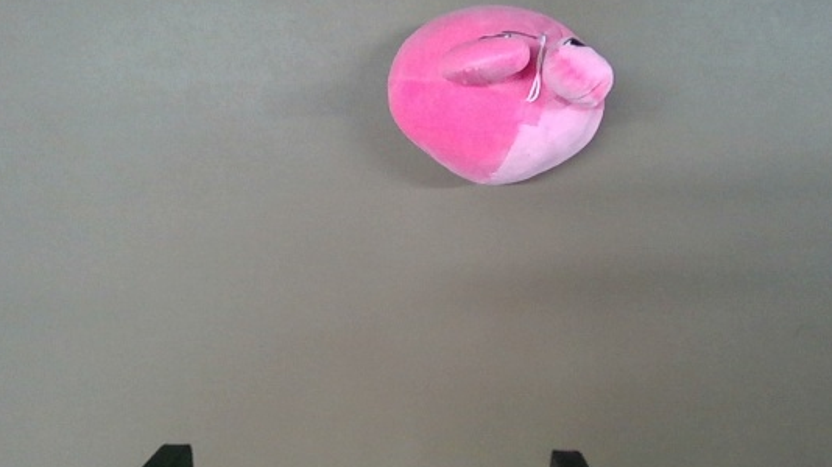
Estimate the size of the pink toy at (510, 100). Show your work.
True size ≈ 18.6 cm
Edges: (421, 27), (574, 154)
Apparent size = sqrt((574 - 421)^2 + (154 - 27)^2) = 199 px
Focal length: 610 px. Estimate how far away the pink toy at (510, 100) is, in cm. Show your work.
Depth = focal length * true size / apparent size = 610 * 18.6 / 199 = 57.0 cm
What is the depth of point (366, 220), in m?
0.628
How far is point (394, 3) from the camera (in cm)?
57.6
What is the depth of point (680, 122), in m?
0.594
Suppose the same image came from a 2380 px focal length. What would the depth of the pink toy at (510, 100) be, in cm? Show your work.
Depth = focal length * true size / apparent size = 2380 * 18.6 / 199 = 222.5 cm
